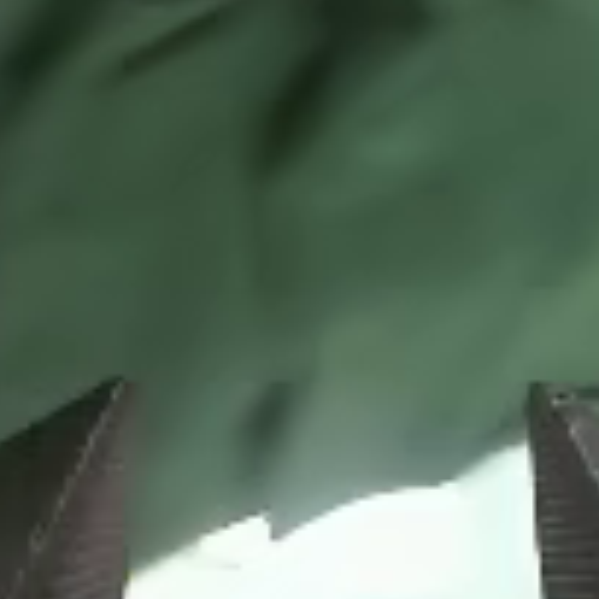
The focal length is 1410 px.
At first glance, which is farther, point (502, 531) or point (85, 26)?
point (502, 531)

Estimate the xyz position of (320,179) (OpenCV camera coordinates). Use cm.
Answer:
(0.5, -2.8, 32.6)

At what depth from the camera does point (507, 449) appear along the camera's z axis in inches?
15.97

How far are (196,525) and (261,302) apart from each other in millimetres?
59

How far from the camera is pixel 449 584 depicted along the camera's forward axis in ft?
1.357

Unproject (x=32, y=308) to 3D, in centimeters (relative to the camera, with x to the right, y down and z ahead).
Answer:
(-5.6, 0.2, 29.7)

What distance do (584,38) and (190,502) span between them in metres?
0.152

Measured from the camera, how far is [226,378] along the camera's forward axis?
334mm

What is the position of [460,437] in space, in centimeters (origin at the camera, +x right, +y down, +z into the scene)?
(4.5, 3.8, 39.2)

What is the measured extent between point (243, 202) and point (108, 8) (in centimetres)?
5.9

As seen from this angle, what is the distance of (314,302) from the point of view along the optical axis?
0.340m

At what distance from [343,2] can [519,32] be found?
0.054 m

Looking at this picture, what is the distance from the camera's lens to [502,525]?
0.417 meters

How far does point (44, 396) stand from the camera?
308 mm

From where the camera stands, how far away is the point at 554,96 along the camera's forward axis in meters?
0.358

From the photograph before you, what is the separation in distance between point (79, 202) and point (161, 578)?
10.5cm

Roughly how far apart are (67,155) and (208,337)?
0.199 feet

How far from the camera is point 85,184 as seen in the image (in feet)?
0.959

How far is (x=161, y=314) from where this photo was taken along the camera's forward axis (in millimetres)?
317
